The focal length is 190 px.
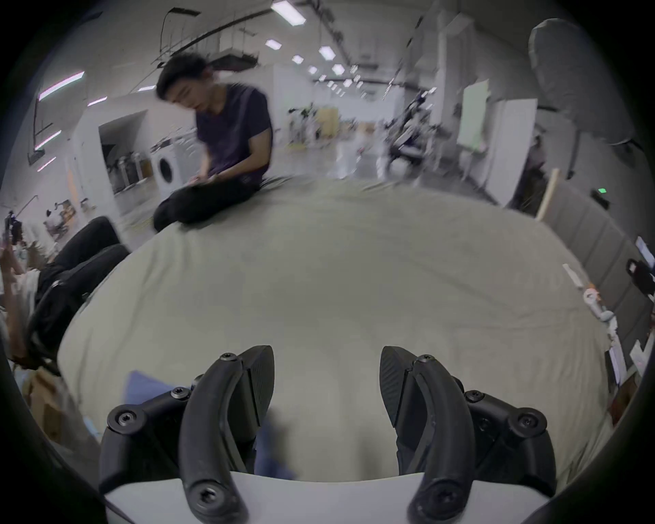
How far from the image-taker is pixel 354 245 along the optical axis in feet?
1.517

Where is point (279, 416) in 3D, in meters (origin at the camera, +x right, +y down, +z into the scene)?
(-0.060, 0.190, 0.187)

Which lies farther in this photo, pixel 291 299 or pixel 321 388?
pixel 291 299

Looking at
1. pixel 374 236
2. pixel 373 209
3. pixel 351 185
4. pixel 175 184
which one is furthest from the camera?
pixel 175 184

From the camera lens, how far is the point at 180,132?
137.8cm

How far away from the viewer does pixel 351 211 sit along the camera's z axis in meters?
0.602

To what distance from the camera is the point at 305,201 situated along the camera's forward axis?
666mm

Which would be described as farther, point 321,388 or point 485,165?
point 485,165

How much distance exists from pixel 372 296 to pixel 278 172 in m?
3.201

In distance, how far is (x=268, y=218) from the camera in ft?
1.867

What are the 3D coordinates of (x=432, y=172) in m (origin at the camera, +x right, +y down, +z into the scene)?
(2.057, -1.786, 3.191)

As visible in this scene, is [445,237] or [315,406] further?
[445,237]

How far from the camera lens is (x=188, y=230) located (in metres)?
0.537

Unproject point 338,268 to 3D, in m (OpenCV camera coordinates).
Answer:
(0.021, 0.011, 0.399)

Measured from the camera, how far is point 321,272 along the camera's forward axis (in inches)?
15.33

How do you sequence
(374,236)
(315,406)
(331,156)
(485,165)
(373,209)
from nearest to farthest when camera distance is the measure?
(315,406) < (374,236) < (373,209) < (485,165) < (331,156)

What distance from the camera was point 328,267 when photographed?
40.1 cm

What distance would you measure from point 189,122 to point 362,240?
2404mm

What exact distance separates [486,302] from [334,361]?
1.138ft

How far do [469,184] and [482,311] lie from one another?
3.872 meters

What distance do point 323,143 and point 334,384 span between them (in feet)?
19.455

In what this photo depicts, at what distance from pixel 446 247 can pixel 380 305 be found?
0.300 metres

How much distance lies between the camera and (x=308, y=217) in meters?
0.570
